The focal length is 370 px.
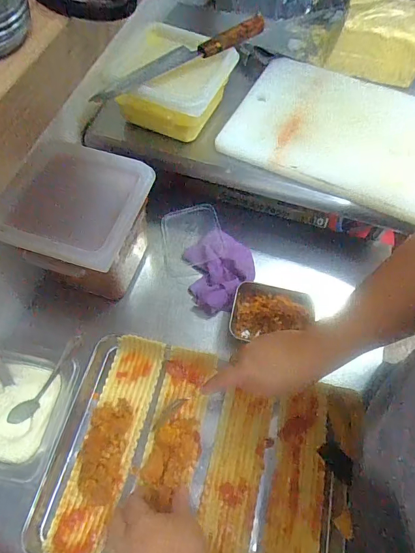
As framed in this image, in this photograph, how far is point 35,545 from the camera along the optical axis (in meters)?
0.473

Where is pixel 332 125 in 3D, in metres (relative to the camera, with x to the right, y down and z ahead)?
(0.228, -0.275, 0.672)

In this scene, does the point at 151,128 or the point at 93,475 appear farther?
the point at 151,128

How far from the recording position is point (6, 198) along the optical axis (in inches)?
19.78

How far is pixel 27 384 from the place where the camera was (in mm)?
538

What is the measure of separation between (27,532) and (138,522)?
0.531ft

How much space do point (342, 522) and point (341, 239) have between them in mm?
473

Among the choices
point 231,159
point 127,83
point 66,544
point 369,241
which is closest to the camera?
point 66,544

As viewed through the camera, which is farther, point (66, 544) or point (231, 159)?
point (231, 159)

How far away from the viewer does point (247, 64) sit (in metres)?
0.734

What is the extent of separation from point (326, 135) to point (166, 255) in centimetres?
36.4

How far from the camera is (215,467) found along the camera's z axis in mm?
527

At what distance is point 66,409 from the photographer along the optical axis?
52.5 centimetres

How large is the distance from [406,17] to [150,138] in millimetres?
546

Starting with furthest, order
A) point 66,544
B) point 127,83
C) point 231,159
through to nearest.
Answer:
point 231,159
point 127,83
point 66,544

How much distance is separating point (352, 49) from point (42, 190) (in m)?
0.632

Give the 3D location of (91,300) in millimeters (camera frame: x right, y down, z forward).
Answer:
(-199, 41, 630)

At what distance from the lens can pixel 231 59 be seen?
63.2cm

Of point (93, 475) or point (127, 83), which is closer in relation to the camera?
point (93, 475)

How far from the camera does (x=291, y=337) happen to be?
1.478 feet

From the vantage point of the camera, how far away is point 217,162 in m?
0.643

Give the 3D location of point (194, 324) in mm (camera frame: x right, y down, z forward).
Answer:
(-22, 83, 639)

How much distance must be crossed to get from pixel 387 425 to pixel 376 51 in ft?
2.310
